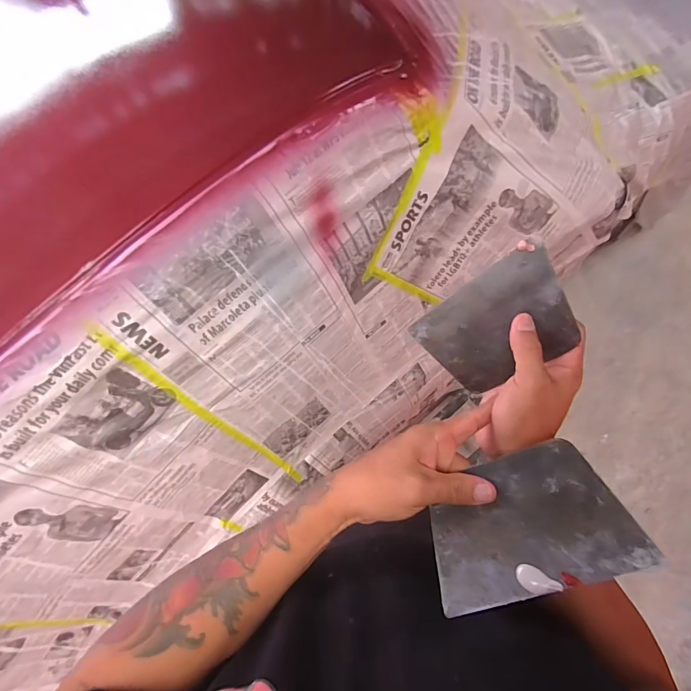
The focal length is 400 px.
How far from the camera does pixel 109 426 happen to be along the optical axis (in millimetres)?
636

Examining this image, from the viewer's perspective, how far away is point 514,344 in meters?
0.32

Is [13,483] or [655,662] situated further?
[13,483]

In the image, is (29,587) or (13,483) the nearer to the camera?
(13,483)

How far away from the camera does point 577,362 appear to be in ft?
1.02

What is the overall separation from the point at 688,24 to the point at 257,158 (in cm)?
133.1

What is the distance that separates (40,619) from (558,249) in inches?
51.29

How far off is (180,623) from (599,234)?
3.621 ft

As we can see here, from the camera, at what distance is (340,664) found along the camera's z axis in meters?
0.21

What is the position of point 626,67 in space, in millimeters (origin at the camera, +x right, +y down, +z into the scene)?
(735, -712, 1068)

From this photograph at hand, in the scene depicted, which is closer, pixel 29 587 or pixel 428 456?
pixel 428 456

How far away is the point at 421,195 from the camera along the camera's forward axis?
74.1 centimetres

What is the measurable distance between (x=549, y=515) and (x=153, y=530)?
2.548 ft

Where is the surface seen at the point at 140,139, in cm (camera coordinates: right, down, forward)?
(-74.3, -74.1, 161.6)

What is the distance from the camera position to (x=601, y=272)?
1710 millimetres

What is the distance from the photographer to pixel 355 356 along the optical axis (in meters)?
0.85

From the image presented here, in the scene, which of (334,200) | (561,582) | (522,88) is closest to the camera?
(561,582)

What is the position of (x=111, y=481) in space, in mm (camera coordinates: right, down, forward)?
(-392, 235, 678)

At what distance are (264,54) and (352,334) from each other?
1.49 metres

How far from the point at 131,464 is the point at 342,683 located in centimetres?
60.5

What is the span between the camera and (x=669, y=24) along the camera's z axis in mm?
1130

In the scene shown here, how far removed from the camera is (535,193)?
81.5 cm

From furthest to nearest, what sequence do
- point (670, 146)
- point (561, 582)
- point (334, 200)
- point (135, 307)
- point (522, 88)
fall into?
point (670, 146) > point (522, 88) > point (334, 200) > point (135, 307) > point (561, 582)
